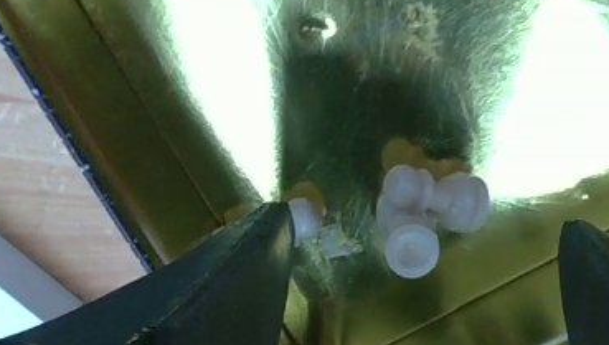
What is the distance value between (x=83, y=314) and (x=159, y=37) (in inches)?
4.48

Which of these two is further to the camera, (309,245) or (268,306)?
(309,245)

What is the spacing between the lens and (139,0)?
0.636 ft

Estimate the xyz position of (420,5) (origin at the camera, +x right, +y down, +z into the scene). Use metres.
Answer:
(0.031, -0.045, 0.187)

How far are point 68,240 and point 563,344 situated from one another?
0.458ft

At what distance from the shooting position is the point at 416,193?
177mm

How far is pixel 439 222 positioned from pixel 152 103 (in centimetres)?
8.3

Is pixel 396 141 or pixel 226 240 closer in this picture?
pixel 226 240

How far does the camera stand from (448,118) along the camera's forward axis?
194 millimetres

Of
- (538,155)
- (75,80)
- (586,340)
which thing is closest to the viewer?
(586,340)

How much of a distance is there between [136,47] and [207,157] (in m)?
0.035

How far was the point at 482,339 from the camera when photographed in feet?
0.590

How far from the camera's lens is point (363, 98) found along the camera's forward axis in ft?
0.638

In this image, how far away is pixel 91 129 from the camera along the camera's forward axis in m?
0.161

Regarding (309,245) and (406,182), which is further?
(309,245)

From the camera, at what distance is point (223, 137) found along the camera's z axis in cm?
20.1

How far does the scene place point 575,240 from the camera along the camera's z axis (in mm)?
125

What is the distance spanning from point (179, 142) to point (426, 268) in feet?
0.252

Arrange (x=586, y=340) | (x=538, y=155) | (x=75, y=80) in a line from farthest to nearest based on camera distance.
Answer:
(x=538, y=155)
(x=75, y=80)
(x=586, y=340)

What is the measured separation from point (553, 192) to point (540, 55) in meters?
0.039

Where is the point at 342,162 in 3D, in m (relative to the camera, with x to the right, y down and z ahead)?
(0.011, -0.003, 0.200)

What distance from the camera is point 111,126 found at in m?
0.172

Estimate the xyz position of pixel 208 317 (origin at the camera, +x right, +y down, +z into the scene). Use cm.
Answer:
(-1.2, 1.9, 9.8)
